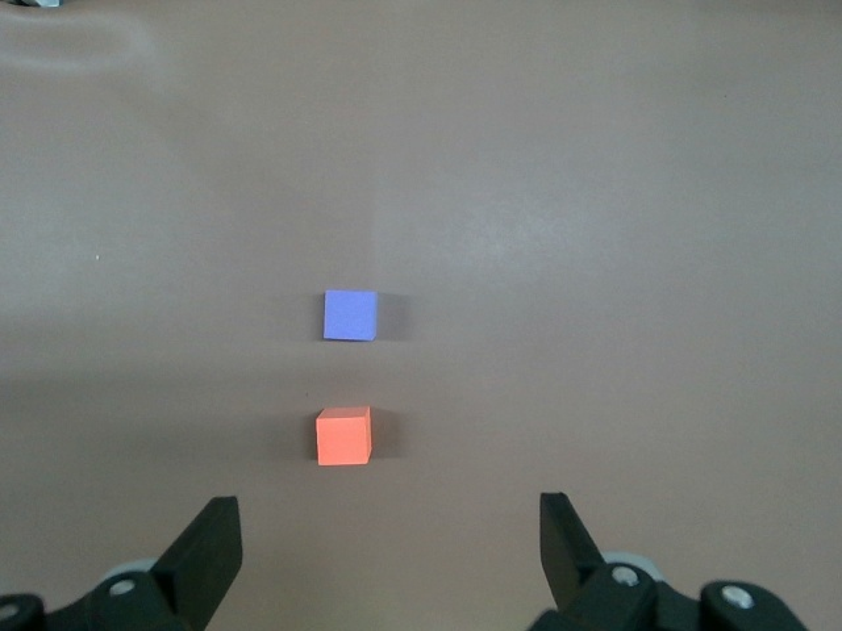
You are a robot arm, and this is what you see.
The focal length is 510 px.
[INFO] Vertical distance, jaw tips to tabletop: 21 inches
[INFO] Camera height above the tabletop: 27 inches
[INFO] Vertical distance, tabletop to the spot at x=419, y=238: 0 inches
